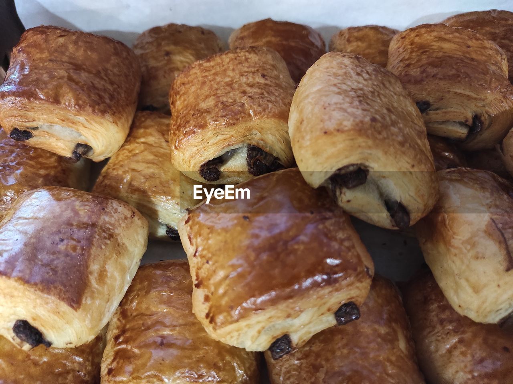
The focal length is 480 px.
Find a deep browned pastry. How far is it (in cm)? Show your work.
Location: (282, 42)
Endpoints: (235, 29), (324, 53)
Size in pixels = √((324 − 235)² + (53 − 29)²) = 92 px
Actual size ≈ 7.0 cm
Distance from the camera = focal length × actual size ÷ size in pixels = 480 × 7.0 ÷ 92 = 36.5 cm
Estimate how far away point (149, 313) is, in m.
0.287
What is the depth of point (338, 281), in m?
0.237
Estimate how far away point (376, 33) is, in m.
0.370
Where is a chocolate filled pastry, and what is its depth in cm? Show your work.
Location: (275, 263)
Endpoints: (187, 256), (373, 271)
Size in pixels = √((373 − 187)² + (271 − 256)²) = 187 px
Actual size ≈ 9.5 cm
Distance from the camera = focal length × actual size ÷ size in pixels = 480 × 9.5 ÷ 187 = 24.4 cm
